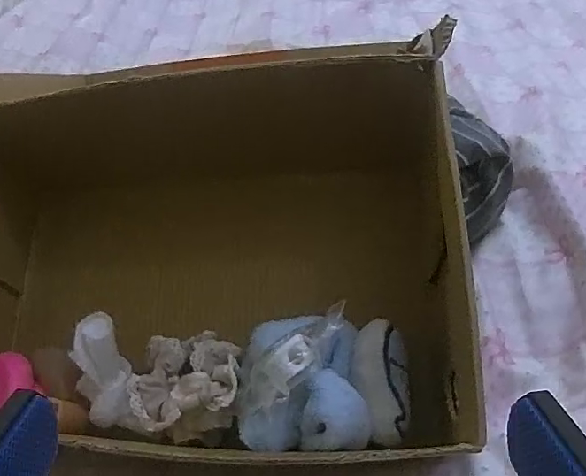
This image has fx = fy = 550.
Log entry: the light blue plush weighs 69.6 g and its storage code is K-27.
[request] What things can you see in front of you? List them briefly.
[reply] cardboard box, light blue plush, clear plastic, ruffled beige fabric, white item, pink item, dark striped fabric, patterned cloth
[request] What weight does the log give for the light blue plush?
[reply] The log gives its weight as 69.6 g.
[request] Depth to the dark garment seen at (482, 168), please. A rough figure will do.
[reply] ~35 centimetres
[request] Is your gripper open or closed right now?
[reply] Open, with jaws wide apart
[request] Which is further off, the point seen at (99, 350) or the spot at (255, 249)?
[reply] the spot at (255, 249)
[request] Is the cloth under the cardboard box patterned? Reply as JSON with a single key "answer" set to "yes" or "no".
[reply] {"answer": "yes"}
